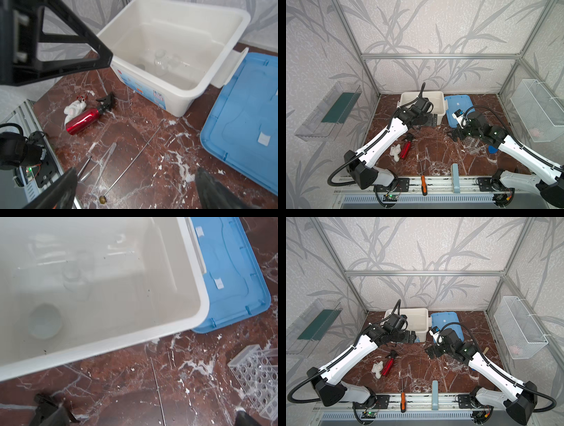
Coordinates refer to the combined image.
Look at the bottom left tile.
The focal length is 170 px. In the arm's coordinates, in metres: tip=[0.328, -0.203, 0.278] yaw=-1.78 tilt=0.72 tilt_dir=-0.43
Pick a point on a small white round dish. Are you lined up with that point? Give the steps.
Small white round dish: pixel (45, 320)
Going straight down, the gripper lands at: (122, 382)
Error right in the picture ≈ -0.149 m
Error up in the picture ≈ 0.108 m
Picture right, in the arm's axes = (cos(yaw), sin(yaw)) = (cos(-1.78), sin(-1.78)) = (-0.208, -0.978)
Picture up, in the arm's axes = (-sin(yaw), cos(yaw)) = (0.978, -0.208)
Move = error right * picture right + error up * picture up = -0.149 * (-0.208, -0.978) + 0.108 * (0.978, -0.208) = (0.137, 0.123) m
Goal = tip + move = (0.328, -0.203) + (0.137, 0.123) = (0.465, -0.080) m
Length of the move = sqrt(0.137^2 + 0.123^2) = 0.184 m
Lined up (within 0.02 m)? 0.184 >= 0.02, so no
